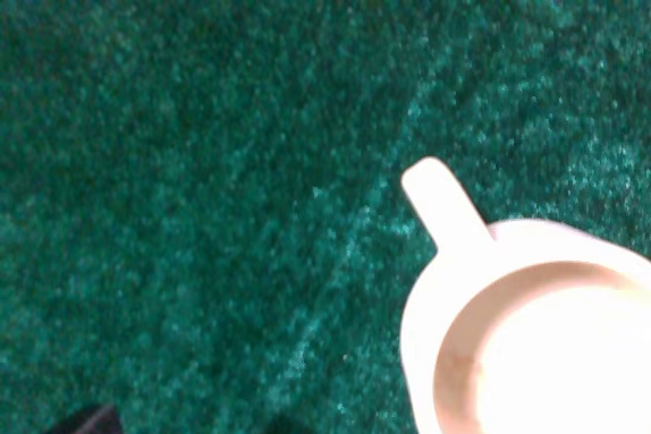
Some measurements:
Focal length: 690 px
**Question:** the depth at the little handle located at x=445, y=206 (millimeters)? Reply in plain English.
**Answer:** From where the picture was taken, the little handle located at x=445, y=206 is about 130 mm away.

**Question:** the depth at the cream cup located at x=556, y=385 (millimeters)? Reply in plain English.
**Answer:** From where the picture was taken, the cream cup located at x=556, y=385 is about 159 mm away.

